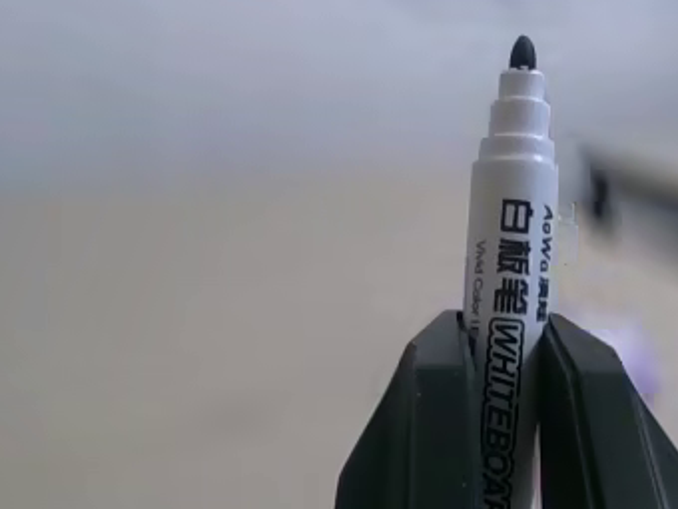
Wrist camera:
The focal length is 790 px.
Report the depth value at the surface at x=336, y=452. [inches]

19.1 inches

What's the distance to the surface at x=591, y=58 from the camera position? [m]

1.329 metres

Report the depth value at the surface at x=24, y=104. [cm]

89.8 centimetres

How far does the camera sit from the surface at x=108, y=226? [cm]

81.0 centimetres

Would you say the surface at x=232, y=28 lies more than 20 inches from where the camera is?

Yep

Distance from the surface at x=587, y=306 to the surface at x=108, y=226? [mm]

470 millimetres

